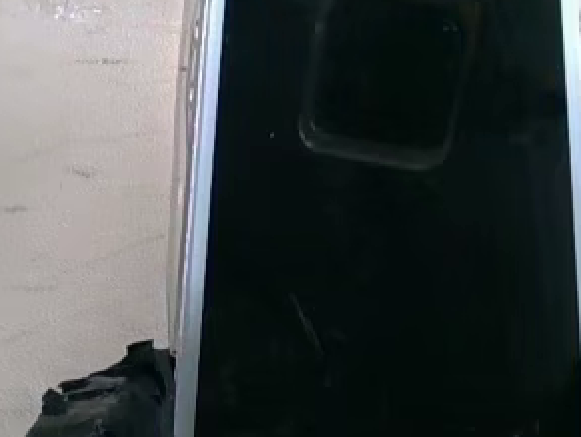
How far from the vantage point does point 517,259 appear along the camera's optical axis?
0.107m

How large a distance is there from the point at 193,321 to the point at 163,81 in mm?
40

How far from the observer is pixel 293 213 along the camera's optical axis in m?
0.107

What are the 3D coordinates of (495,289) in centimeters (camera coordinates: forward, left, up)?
(10.5, -2.7, -0.9)

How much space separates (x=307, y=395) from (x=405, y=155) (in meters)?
0.036

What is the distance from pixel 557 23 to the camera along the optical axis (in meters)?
0.122

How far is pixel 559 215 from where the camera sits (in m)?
0.111

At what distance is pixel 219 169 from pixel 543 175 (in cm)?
4.6

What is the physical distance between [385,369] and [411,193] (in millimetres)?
25

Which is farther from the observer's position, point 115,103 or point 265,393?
point 115,103

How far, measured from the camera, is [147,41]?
124 millimetres

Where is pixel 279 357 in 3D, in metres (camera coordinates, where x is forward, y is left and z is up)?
(0.099, 0.001, -0.018)

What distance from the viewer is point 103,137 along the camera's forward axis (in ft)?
0.391

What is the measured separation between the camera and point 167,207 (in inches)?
4.55

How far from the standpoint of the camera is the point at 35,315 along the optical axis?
4.36 inches

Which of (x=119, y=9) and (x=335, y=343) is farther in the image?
(x=119, y=9)

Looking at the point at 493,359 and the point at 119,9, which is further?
the point at 119,9

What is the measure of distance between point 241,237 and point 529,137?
0.145 ft

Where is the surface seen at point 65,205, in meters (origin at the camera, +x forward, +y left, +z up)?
(0.116, 0.033, 0.002)

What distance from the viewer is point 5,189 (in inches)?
4.58
